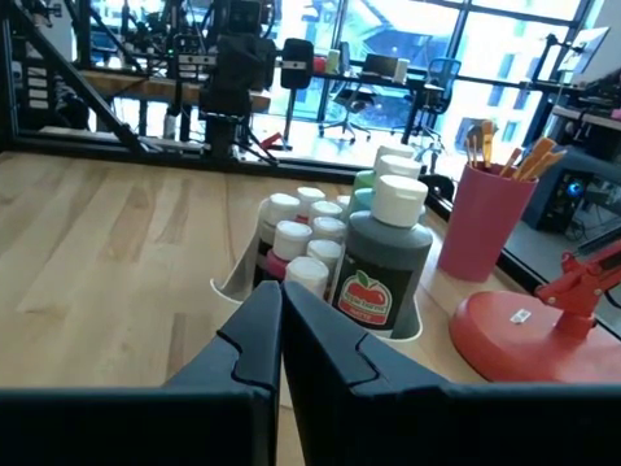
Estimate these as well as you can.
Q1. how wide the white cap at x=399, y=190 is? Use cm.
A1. 2.5

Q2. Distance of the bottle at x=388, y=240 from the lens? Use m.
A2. 0.235

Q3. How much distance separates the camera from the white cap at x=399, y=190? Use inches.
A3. 9.1

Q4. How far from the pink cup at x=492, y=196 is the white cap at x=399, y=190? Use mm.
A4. 288

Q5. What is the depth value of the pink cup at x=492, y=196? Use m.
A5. 0.454

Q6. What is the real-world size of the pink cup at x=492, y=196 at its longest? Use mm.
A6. 127

